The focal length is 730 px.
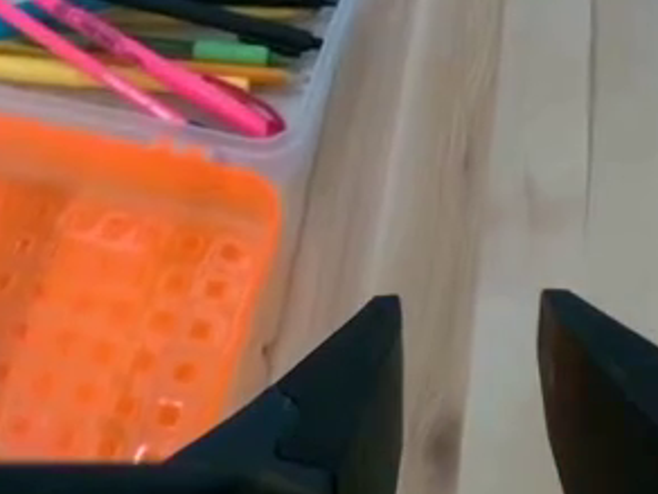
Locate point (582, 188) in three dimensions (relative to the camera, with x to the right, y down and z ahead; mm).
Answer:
(112, -26, 310)

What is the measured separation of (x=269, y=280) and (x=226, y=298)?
1.9 cm

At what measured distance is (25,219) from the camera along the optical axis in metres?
0.321

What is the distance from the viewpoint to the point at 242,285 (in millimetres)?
300

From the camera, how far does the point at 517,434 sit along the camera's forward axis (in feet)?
0.883

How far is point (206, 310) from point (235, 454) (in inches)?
9.32

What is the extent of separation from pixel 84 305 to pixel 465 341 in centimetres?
15.1

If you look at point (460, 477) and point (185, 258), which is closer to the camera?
point (460, 477)

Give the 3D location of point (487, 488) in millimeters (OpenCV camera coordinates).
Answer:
(58, 86, 262)

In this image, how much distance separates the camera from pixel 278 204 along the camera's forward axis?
0.291 metres

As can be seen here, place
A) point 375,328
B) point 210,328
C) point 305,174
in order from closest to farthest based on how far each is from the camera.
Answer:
1. point 375,328
2. point 210,328
3. point 305,174

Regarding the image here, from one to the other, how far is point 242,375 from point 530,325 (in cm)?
11.4

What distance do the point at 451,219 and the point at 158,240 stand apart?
122 mm

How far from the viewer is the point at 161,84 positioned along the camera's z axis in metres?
0.332

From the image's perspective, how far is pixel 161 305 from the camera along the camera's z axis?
0.300 meters

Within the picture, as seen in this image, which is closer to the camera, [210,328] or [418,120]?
[210,328]

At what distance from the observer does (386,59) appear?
34.8cm

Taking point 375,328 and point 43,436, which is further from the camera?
point 43,436

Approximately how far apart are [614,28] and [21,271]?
29.3cm

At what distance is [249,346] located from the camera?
0.961 ft

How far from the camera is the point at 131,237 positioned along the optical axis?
0.314 meters

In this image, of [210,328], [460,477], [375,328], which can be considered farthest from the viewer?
[210,328]

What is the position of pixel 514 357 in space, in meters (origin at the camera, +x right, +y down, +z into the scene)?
(0.073, 0.043, 0.281)
